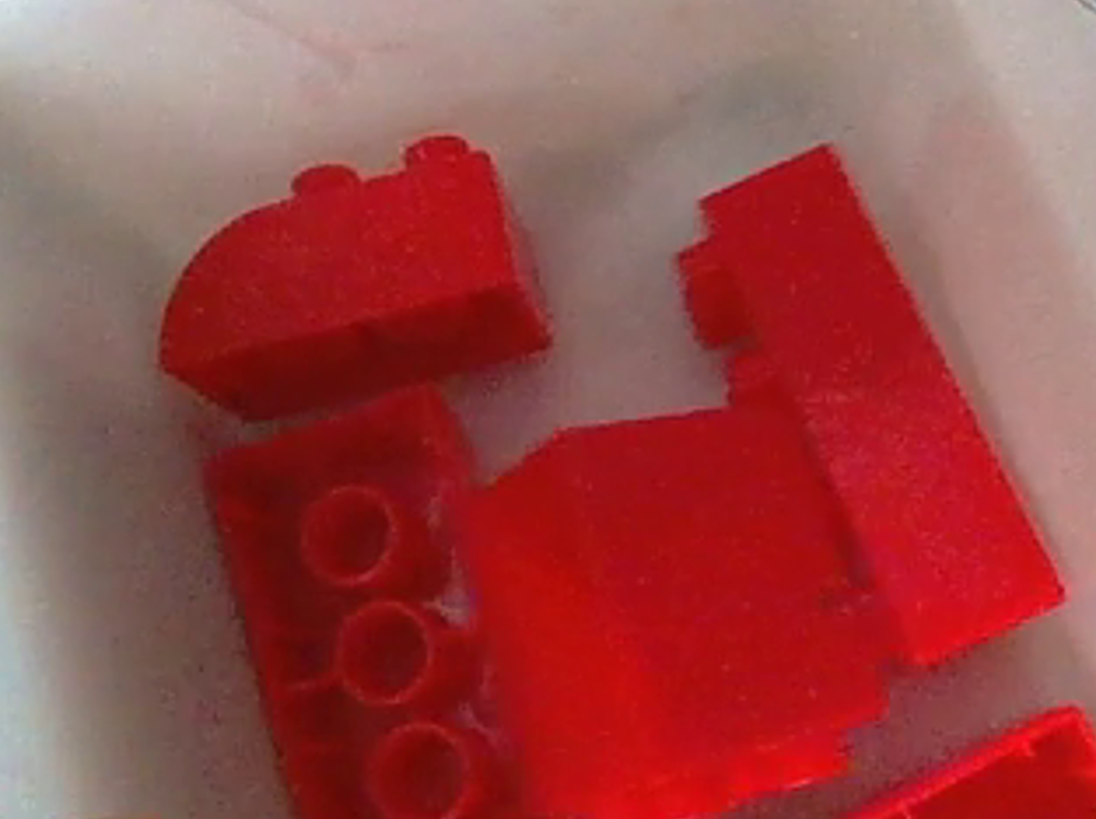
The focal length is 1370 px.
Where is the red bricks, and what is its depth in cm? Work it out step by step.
Pixel: (646, 610)
Endpoints: (621, 425), (738, 806)
Apparent size = sqrt((738 - 621)^2 + (806 - 425)^2) = 399 px
Physical size: about 4.5 cm
Distance from the camera = focal length * physical size / apparent size = 1370 * 4.5 / 399 = 15.5 cm
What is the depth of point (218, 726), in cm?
15.2
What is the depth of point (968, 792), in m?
0.16
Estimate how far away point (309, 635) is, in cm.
16.8
